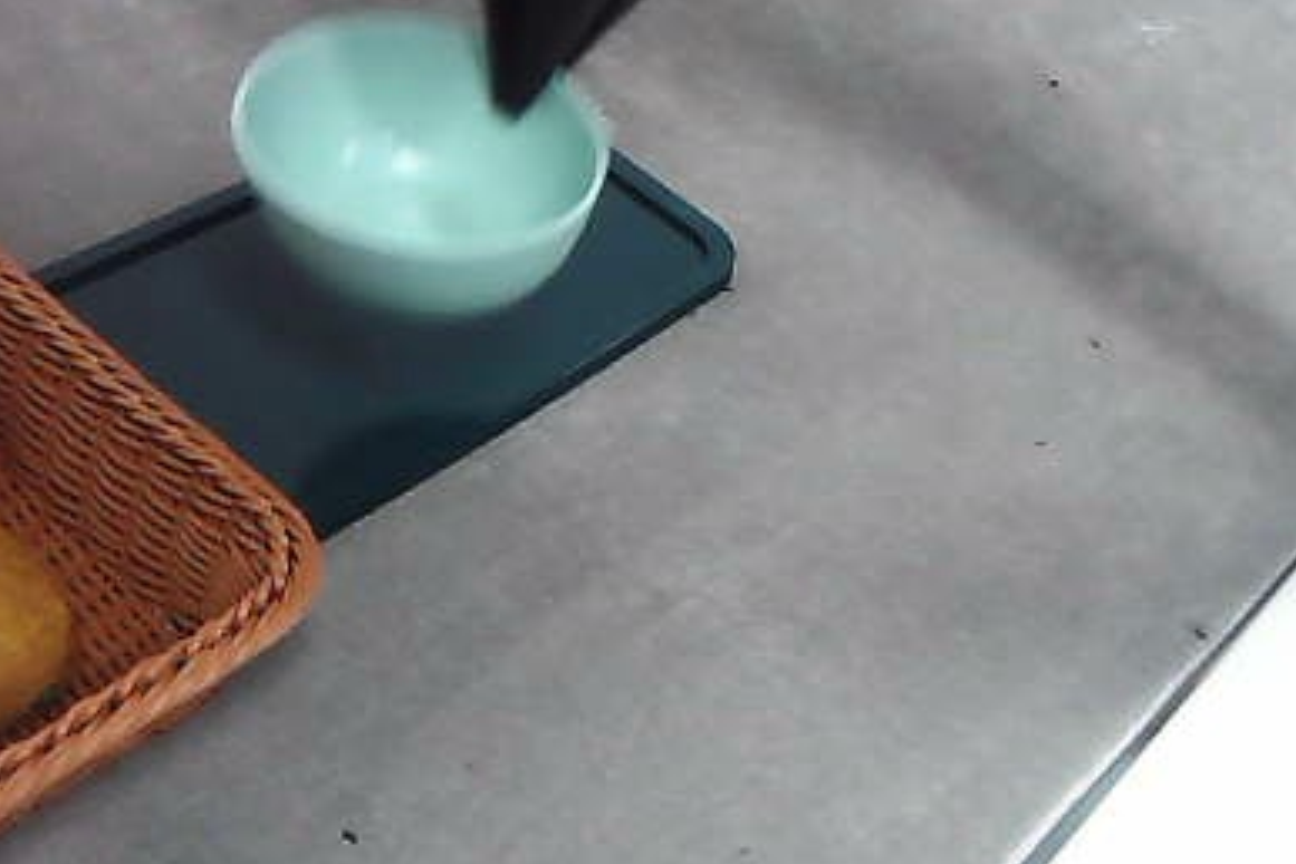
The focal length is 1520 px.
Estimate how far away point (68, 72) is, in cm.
65.5
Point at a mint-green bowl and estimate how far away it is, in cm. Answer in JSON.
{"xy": [426, 202], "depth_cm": 58.7}
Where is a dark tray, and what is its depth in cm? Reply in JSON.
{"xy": [343, 396], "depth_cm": 57.3}
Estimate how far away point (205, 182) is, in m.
0.631
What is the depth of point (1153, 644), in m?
0.580
